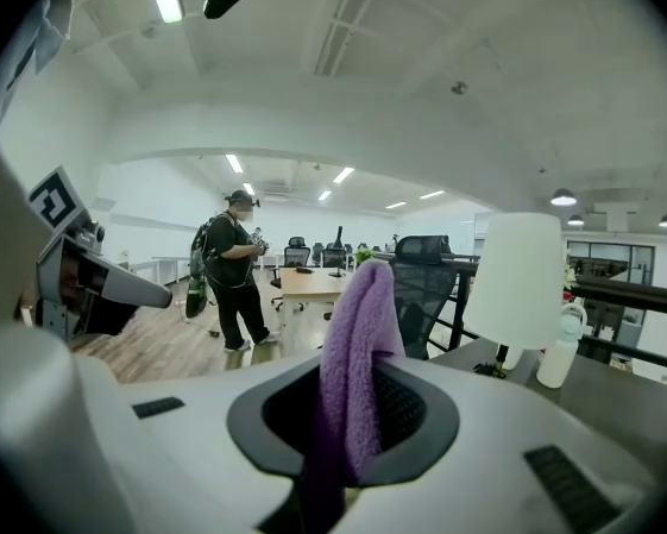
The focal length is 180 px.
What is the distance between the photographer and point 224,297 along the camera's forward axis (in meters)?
1.498

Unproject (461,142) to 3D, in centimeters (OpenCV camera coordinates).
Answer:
(220.4, -217.4, 226.3)

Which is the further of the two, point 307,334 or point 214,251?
point 307,334

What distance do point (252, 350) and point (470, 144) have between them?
4513 millimetres

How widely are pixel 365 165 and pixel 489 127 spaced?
8.617 ft

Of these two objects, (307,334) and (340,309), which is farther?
(307,334)

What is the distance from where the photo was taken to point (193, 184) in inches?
156.32

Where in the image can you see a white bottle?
[558,346]

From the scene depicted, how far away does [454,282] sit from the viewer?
2.419ft

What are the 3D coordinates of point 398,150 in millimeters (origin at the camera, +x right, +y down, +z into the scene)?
(914, -1666, 2170)

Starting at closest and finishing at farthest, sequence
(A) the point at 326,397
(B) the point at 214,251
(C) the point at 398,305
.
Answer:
(A) the point at 326,397
(C) the point at 398,305
(B) the point at 214,251

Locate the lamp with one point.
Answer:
[515, 281]

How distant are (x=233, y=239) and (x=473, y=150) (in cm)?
400.6

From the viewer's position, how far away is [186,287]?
11.716ft

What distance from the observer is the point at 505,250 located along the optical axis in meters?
0.181

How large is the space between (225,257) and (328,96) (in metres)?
2.274

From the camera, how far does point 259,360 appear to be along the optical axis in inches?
60.52

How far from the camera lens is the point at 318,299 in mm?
1191

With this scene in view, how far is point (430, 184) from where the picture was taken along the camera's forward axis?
248.8cm

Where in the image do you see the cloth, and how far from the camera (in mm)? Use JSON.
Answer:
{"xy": [356, 359], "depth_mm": 82}
